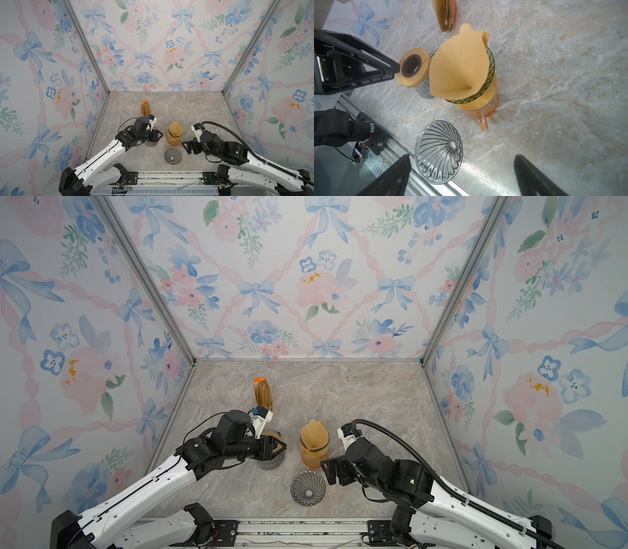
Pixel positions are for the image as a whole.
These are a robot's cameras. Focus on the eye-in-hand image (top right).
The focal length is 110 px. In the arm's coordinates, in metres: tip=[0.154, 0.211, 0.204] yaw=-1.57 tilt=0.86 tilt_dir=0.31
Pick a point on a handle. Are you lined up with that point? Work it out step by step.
Handle: at (482, 122)
Spot straight below the gripper: (488, 146)
Gap right in the picture ≈ -0.010 m
Gap up in the picture ≈ 0.053 m
Picture right, in the arm's axes = (cos(yaw), sin(yaw)) = (cos(-1.57), sin(-1.57)) = (0.001, -1.000)
Picture up, in the arm's axes = (-sin(yaw), cos(yaw)) = (1.000, 0.001)
Move = gap right × picture right + gap up × picture up = -0.010 × (0.001, -1.000) + 0.053 × (1.000, 0.001) = (0.053, 0.010) m
Goal = tip + move = (0.154, 0.211) + (0.053, 0.010) = (0.207, 0.221) m
Length of the move = √(0.053² + 0.010²) = 0.054 m
Lined up (within 0.02 m)? 0.054 ≥ 0.02, so no
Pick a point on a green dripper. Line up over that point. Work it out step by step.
Green dripper: at (491, 67)
Spot straight below the gripper: (488, 146)
Gap right in the picture ≈ 0.030 m
Gap up in the picture ≈ 0.095 m
Picture right, in the arm's axes = (cos(yaw), sin(yaw)) = (cos(-1.57), sin(-1.57)) = (0.001, -1.000)
Picture up, in the arm's axes = (-sin(yaw), cos(yaw)) = (1.000, 0.001)
Move = gap right × picture right + gap up × picture up = 0.030 × (0.001, -1.000) + 0.095 × (1.000, 0.001) = (0.095, -0.030) m
Goal = tip + move = (0.154, 0.211) + (0.095, -0.030) = (0.249, 0.181) m
Length of the move = √(0.095² + (-0.030)²) = 0.100 m
Lined up before the move (within 0.02 m)? 0.100 ≥ 0.02, so no
